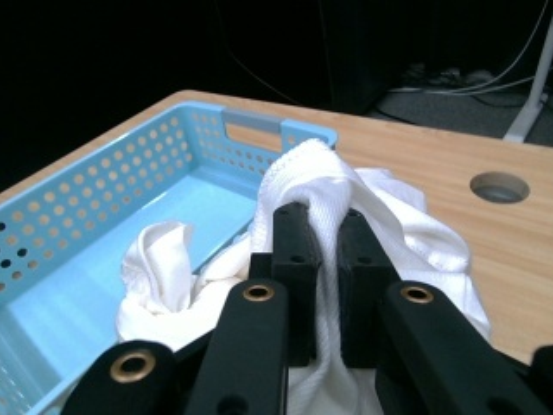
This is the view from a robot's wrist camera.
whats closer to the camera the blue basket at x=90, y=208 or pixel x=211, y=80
blue basket at x=90, y=208
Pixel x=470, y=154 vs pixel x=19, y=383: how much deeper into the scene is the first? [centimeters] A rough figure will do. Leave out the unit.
12
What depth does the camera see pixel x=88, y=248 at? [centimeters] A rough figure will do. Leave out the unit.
38
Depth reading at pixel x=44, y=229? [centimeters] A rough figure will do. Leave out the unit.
34
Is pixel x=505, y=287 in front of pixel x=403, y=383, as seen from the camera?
No.
